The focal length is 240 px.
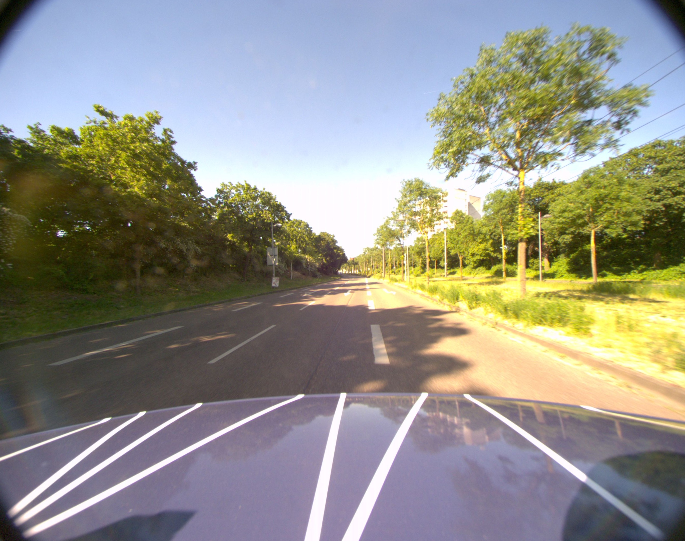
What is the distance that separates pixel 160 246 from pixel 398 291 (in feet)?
54.6

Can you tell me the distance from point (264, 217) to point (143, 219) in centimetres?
940

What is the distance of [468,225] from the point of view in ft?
109

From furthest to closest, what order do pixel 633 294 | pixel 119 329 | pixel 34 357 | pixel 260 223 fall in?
pixel 260 223
pixel 633 294
pixel 119 329
pixel 34 357

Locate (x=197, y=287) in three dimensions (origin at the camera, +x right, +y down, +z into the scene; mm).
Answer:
(-10647, 1053, 17503)

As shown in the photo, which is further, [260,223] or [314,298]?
[260,223]

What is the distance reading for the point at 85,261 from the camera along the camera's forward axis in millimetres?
12259

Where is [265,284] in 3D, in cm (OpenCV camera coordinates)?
(-786, 116, 2421)

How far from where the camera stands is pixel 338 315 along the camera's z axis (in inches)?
371

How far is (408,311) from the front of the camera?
9918 mm

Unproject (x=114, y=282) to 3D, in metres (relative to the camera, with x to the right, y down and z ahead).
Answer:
(-12.89, 0.52, 13.49)

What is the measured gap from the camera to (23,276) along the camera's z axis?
416 inches

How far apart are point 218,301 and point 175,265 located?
6461mm

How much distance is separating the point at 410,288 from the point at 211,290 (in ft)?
48.8

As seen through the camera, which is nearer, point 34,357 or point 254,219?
point 34,357

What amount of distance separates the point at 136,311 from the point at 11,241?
5.09 metres

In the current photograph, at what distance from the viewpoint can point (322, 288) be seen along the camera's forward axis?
24.2m

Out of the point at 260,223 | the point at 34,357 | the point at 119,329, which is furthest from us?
the point at 260,223

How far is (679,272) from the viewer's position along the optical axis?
19.7 meters

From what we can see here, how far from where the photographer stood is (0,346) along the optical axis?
5.96 m

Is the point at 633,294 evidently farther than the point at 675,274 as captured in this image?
No

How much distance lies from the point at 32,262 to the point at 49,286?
7.20 feet

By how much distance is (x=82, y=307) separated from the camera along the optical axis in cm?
1026
